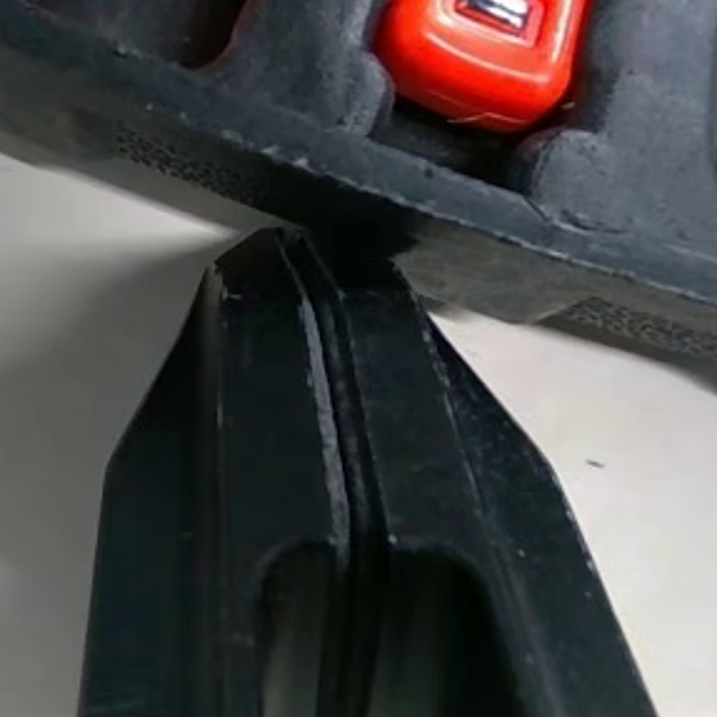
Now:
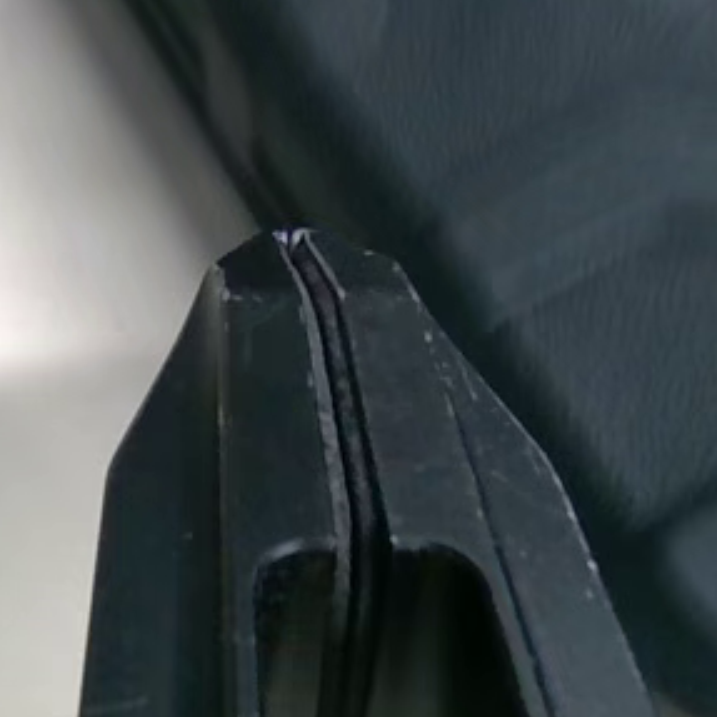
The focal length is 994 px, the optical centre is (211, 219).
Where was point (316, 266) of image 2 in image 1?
on the gripper
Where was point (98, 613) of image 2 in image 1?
on the gripper
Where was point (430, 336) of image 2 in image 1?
on the gripper
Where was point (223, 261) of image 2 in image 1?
on the gripper
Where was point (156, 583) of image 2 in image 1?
on the gripper
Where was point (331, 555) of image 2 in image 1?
on the gripper
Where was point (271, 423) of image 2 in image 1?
on the gripper
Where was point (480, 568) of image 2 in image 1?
on the gripper
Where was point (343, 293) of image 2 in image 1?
on the gripper
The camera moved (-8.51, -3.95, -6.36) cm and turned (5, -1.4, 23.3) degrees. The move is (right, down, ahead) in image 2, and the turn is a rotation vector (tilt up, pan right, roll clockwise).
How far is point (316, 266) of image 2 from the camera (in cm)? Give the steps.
Match in image 1: it moves with the camera, so can't triangulate
Estimated depth ~ 8.2 cm
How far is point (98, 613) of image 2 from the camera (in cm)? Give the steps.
Match in image 1: it moves with the camera, so can't triangulate
Estimated depth ~ 5.6 cm
